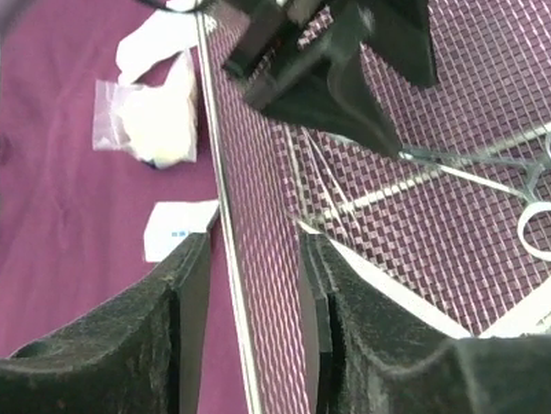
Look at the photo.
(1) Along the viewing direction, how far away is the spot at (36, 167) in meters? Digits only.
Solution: 0.530
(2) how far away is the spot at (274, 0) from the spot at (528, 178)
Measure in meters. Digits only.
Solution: 0.167
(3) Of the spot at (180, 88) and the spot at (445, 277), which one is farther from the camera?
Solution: spot at (180, 88)
